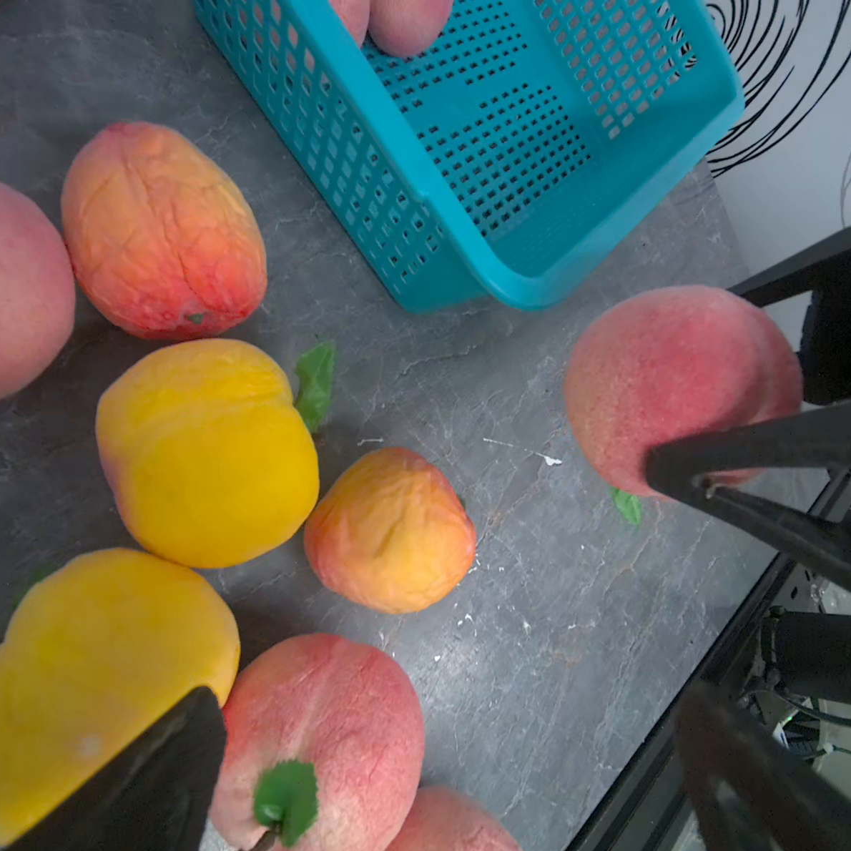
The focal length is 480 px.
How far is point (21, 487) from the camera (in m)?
0.181
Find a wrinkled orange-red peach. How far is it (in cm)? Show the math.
Location: (388, 528)
Opposite edges: (336, 481), (447, 593)
Size in the image = sqrt((447 - 336)**2 + (593 - 481)**2) = 158 px
Actual size ~ 6.6 cm
Depth = focal length * actual size / size in the image = 480 * 6.6 / 158 = 20.1 cm
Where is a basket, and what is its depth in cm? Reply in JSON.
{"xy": [488, 156], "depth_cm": 35.3}
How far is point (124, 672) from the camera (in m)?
0.132
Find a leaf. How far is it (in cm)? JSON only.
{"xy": [288, 788], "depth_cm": 14.2}
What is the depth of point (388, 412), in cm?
27.1
